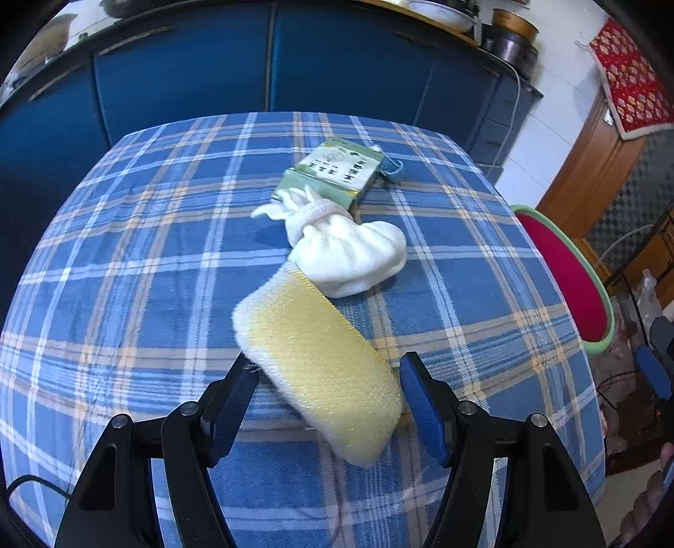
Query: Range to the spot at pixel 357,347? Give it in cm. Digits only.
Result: 11.2
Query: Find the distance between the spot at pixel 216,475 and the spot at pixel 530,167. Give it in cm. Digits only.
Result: 153.4
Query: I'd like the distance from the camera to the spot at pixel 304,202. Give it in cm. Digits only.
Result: 14.8
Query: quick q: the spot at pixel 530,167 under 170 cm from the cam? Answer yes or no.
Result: Yes.
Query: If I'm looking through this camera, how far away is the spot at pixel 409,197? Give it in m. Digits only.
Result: 0.223
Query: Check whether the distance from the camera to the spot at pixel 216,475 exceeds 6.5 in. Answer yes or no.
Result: No.
